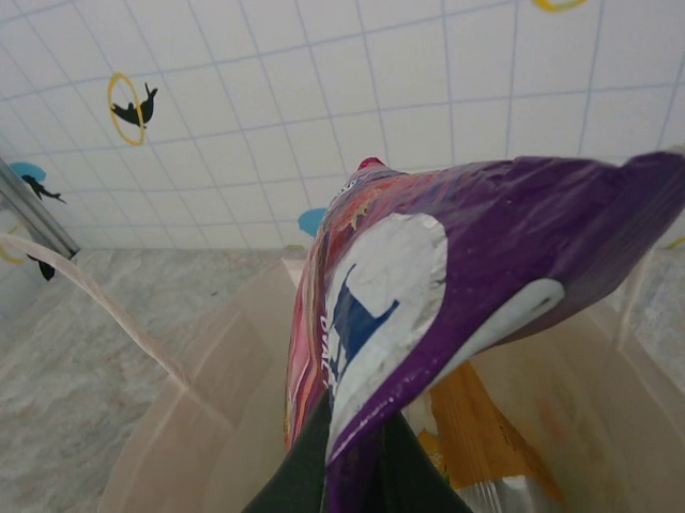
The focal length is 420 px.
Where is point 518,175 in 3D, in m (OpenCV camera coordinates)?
(0.030, -0.014, 0.074)

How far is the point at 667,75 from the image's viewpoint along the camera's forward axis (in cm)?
38.1

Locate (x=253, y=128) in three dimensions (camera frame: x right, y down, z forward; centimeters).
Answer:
(-12.1, -16.7, 54.2)

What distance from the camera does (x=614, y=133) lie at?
0.43m

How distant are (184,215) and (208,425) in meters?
0.58

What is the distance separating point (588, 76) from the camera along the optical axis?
39.9cm

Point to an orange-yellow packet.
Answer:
[484, 430]

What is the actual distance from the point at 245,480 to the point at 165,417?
6.2cm

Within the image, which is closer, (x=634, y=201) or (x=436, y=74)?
(x=634, y=201)

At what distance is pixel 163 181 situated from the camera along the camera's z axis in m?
0.65

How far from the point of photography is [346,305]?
0.09 metres

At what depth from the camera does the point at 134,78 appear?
535mm

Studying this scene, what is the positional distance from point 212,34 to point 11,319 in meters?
0.58

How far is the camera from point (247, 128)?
1.788ft

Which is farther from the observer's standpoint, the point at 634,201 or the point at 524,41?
the point at 524,41

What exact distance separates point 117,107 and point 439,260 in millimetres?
637

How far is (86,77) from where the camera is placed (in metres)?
0.55

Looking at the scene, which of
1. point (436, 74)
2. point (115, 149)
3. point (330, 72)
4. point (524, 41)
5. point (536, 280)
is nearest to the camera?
point (536, 280)
